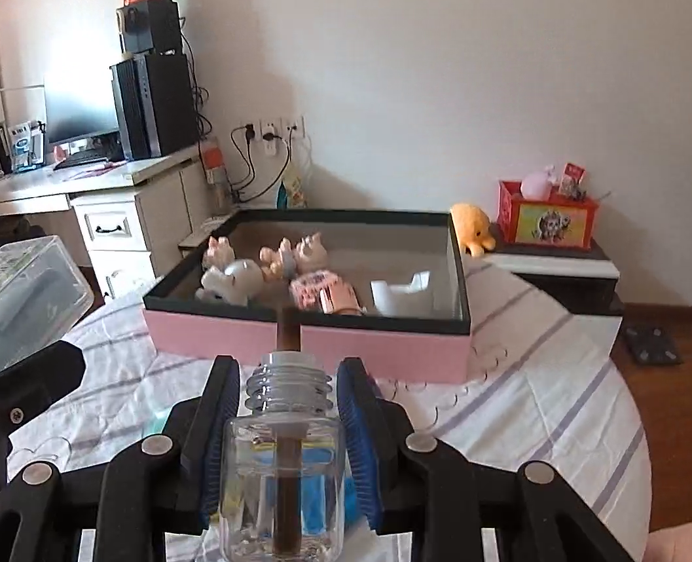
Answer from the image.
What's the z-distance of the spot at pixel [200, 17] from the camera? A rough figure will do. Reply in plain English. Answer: From the lens, the spot at pixel [200, 17] is about 50 in away.
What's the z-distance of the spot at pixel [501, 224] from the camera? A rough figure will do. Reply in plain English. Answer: From the lens, the spot at pixel [501, 224] is about 54 in away.
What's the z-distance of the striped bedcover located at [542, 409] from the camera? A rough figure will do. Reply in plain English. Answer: From the lens, the striped bedcover located at [542, 409] is about 11 in away.
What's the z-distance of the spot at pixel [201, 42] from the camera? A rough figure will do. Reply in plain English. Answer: From the lens, the spot at pixel [201, 42] is about 51 in away.
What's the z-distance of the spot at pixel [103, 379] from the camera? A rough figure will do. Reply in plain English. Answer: From the lens, the spot at pixel [103, 379] is about 12 in away.
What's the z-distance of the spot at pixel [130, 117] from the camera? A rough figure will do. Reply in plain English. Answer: From the lens, the spot at pixel [130, 117] is about 45 in away.
